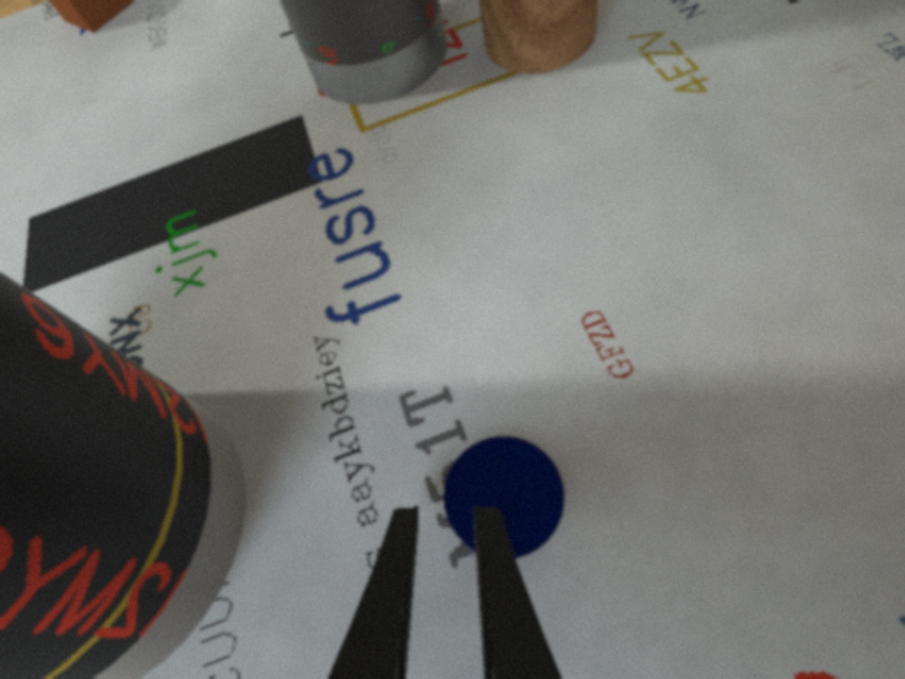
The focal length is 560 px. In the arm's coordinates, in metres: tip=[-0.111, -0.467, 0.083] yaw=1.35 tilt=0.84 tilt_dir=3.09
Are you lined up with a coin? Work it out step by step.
Coin: at (506, 487)
Where the gripper would land if lowered vertically: (450, 521)
Error right in the image ≈ 0.012 m
Error up in the image ≈ 0.007 m
Image right, in the arm's axes = (cos(yaw), sin(yaw)) = (cos(1.35), sin(1.35)) = (0.219, 0.976)
Image up, in the arm's axes = (-sin(yaw), cos(yaw)) = (-0.976, 0.219)
Move = error right × image right + error up × image up = 0.012 × (0.219, 0.976) + 0.007 × (-0.976, 0.219) = (-0.004, 0.013) m
Target = tip + move = (-0.111, -0.467) + (-0.004, 0.013) = (-0.115, -0.454) m
Distance to move = √((-0.004)² + 0.013²) = 0.014 m
Lined up (within 0.02 m)? 0.014 < 0.02, so yes
